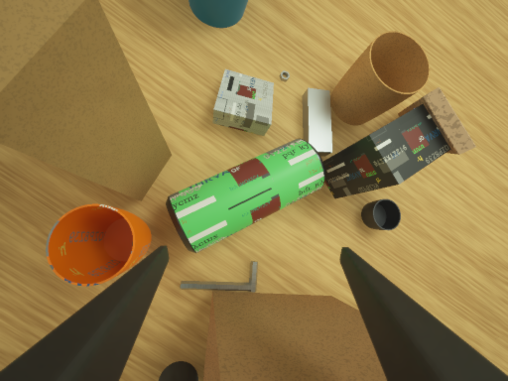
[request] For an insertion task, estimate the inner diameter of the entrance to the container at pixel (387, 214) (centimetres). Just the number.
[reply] 3.0
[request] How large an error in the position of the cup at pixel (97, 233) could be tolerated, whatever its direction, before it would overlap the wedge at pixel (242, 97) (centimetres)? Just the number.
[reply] 11.3
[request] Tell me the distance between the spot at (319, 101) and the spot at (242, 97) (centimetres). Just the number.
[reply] 8.4
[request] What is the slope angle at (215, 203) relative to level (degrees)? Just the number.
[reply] 4
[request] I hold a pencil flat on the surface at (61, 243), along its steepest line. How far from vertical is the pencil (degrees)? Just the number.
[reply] 1
